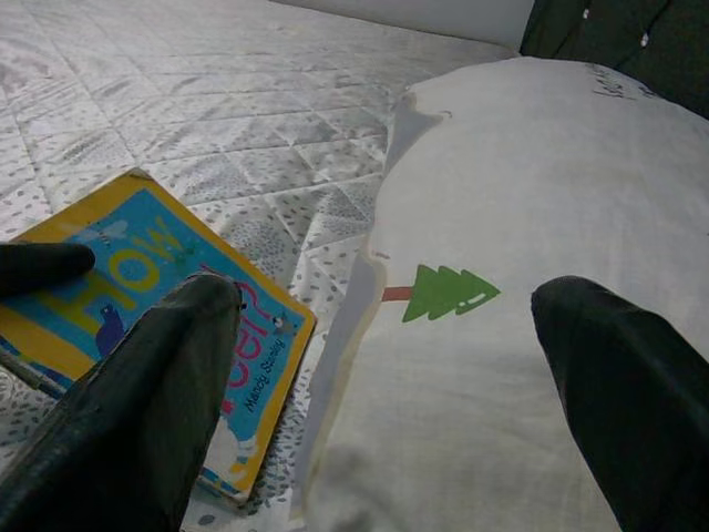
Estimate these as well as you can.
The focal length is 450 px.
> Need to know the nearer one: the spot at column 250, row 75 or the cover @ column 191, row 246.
the cover @ column 191, row 246
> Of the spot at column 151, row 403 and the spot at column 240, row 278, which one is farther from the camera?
the spot at column 240, row 278
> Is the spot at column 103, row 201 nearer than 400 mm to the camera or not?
yes
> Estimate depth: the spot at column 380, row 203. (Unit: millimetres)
339 mm
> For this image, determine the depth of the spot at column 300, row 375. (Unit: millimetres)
334 mm
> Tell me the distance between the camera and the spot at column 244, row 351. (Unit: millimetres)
316 mm
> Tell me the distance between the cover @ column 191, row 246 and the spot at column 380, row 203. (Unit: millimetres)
141 mm
